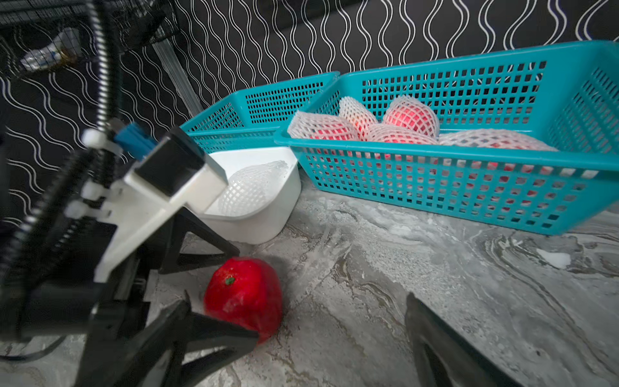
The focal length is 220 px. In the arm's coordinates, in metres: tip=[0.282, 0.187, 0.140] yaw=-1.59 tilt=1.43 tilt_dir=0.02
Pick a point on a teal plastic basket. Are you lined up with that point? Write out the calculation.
Teal plastic basket: at (542, 92)
Where the gripper would land if lowered straight down: below the picture
Offset right in the picture ≈ 0.327 m
Offset up in the picture ≈ 0.271 m
Picture right, in the arm's axes = (cos(yaw), sin(yaw)) = (cos(-1.59), sin(-1.59)) = (-0.019, -1.000)
Picture up, in the arm's axes = (-sin(yaw), cos(yaw)) = (1.000, -0.019)
Move = offset right · picture right + offset up · picture up = 0.327 · (-0.019, -1.000) + 0.271 · (1.000, -0.019) = (0.265, -0.332) m
Target = tip + move = (0.282, 0.187) + (0.265, -0.332) = (0.547, -0.145) m
Distance to move = √(0.265² + (-0.332)²) = 0.425 m
Lined up (within 0.02 m)? 0.425 ≥ 0.02, so no
